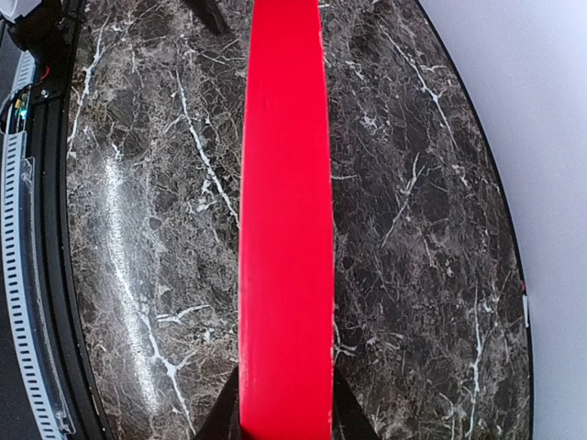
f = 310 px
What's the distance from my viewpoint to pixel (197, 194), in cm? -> About 39.6 centimeters from the camera.
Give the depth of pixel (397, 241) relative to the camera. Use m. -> 0.429 meters from the camera.
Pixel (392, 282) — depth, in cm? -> The camera is 41.6 centimeters from pixel (392, 282).
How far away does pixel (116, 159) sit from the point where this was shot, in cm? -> Looks like 38.6 centimeters.
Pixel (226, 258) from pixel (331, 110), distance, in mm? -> Around 267 millimeters.
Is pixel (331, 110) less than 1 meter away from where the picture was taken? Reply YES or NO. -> YES
